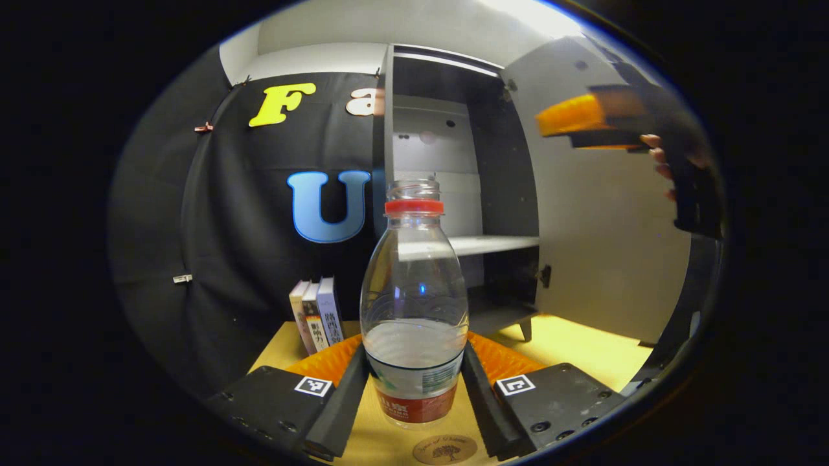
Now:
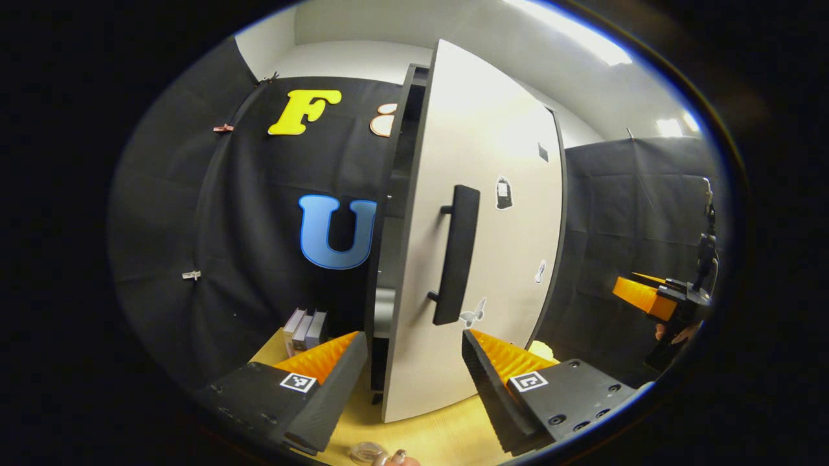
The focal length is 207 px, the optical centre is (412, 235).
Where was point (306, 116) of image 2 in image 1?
[285, 107]
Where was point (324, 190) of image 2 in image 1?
[311, 167]
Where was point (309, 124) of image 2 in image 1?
[288, 113]
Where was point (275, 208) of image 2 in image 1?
[263, 192]
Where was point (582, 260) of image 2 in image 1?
hidden
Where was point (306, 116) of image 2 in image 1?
[284, 107]
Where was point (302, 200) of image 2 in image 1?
[290, 179]
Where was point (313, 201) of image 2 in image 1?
[301, 178]
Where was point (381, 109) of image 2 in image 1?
[353, 94]
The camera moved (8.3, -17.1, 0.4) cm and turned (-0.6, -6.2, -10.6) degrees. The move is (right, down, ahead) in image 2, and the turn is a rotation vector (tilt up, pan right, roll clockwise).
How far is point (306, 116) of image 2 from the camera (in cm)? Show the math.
Same point in image 1: (284, 107)
Lens distortion: too large to triangulate
Estimated depth ~ 67.8 cm
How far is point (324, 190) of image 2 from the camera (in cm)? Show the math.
Same point in image 1: (311, 167)
Lens distortion: too large to triangulate
Estimated depth ~ 72.0 cm
